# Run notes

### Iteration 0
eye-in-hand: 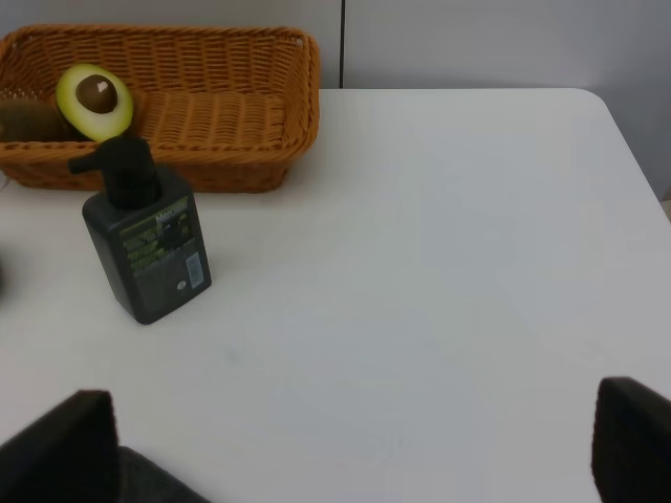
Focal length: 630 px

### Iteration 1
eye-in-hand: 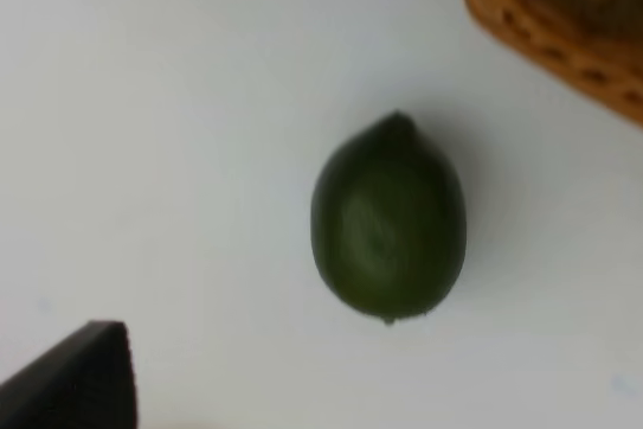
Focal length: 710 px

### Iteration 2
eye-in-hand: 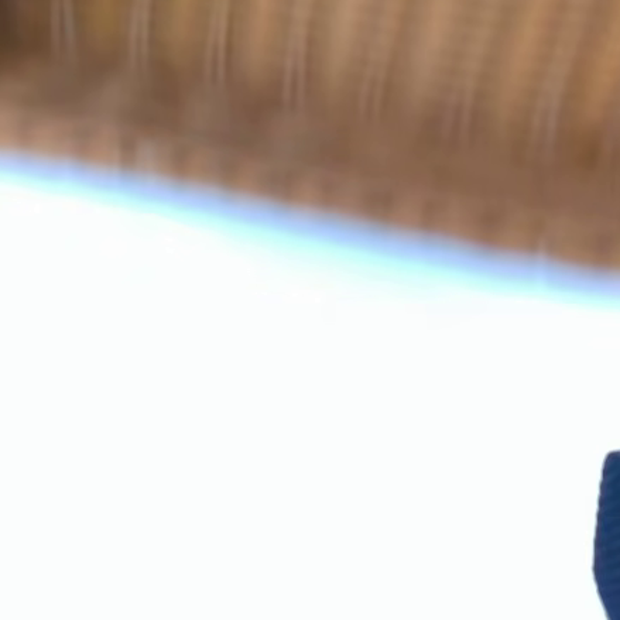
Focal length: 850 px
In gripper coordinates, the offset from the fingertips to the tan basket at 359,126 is 3.1 cm to the right, 2.2 cm up and 15.4 cm forward.
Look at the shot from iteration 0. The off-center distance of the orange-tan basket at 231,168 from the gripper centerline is 8.7 cm to the left.

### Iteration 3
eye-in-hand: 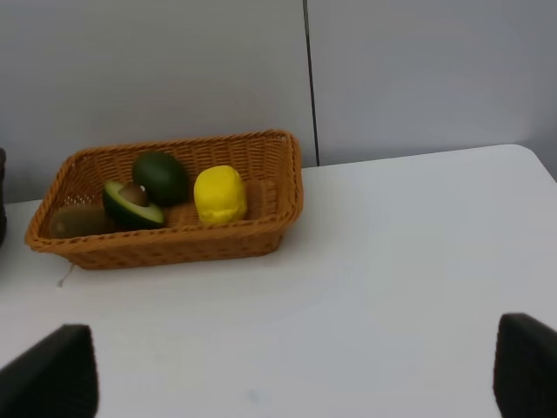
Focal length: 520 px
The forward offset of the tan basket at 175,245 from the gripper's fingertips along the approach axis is 39.5 cm.
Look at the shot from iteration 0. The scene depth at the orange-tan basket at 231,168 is 51.3 cm.
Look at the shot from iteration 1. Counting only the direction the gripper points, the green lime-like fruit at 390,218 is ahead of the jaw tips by 10.2 cm.
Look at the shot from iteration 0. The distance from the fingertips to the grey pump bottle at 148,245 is 31.5 cm.
